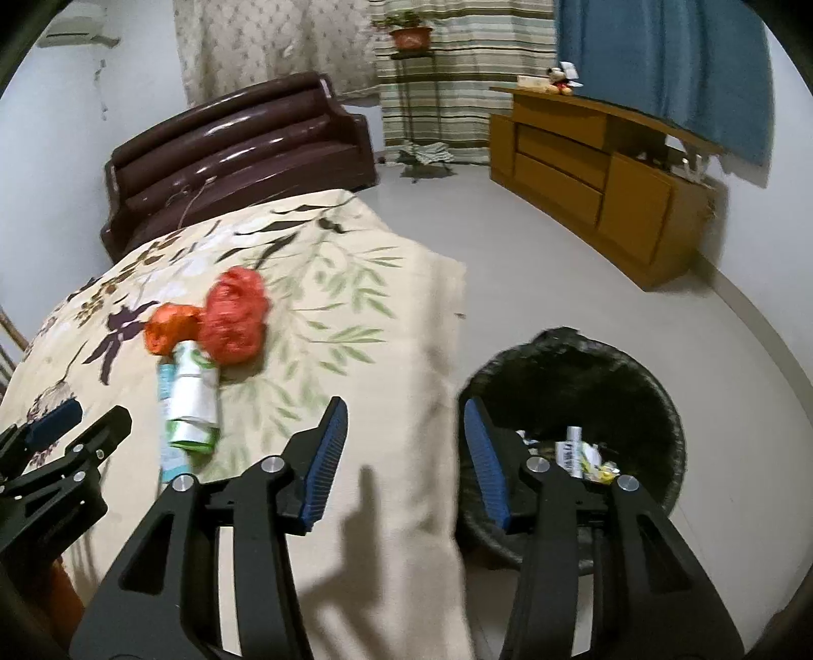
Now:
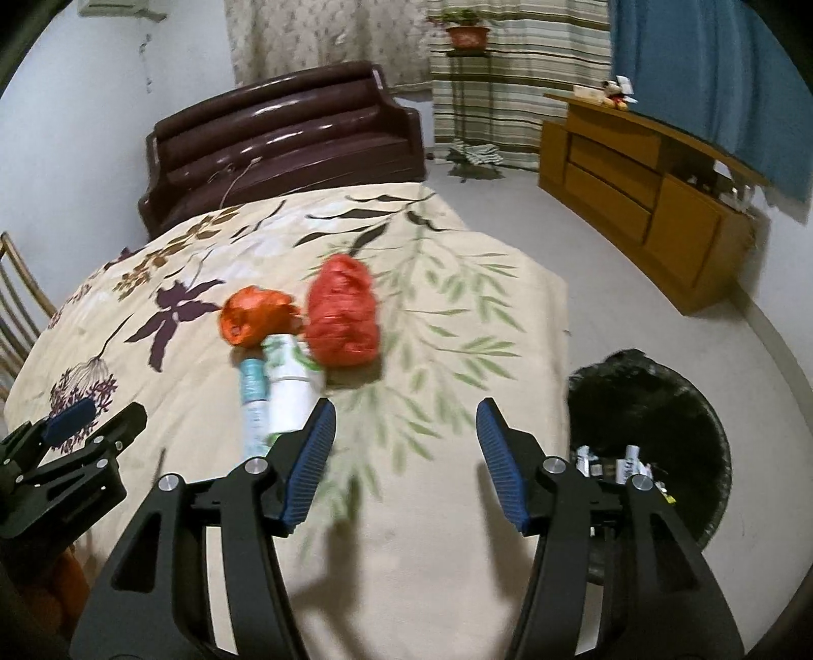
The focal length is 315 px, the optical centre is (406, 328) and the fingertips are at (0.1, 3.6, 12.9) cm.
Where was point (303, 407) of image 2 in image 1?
[193, 400]
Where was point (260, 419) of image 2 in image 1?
[168, 413]
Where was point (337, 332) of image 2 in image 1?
[219, 333]
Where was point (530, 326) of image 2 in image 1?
[403, 312]
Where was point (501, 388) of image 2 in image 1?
[359, 372]
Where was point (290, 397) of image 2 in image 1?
[184, 392]
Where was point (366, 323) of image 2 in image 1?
[243, 324]
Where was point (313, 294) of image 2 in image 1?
[208, 304]
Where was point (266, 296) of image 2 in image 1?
[177, 310]
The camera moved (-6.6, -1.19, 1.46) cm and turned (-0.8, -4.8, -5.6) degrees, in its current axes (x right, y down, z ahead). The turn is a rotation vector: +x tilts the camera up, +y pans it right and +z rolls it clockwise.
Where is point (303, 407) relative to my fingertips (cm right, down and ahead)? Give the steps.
In image 1: (193, 400)
Lens distortion: too large to triangulate
Depth ≈ 14.8 cm
Right of the camera ≈ -5.2 cm
Down from the camera ≈ 4.0 cm
Offset = (right, down, depth) - fingertips = (-5.2, 4.0, 14.8) - (0.1, 3.6, 12.9) = (-5.3, 0.4, 1.9) cm
Would closing now pinch that exact spot? no
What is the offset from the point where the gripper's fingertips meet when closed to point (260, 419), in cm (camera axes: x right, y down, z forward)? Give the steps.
In image 1: (168, 413)
Lens distortion: too large to triangulate
Depth ≈ 15.8 cm
Right of the camera ≈ -8.2 cm
Down from the camera ≈ 5.1 cm
Offset = (right, down, depth) - fingertips = (-8.2, 5.1, 15.8) - (0.1, 3.6, 12.9) = (-8.3, 1.5, 2.9) cm
Would closing now pinch that exact spot? no
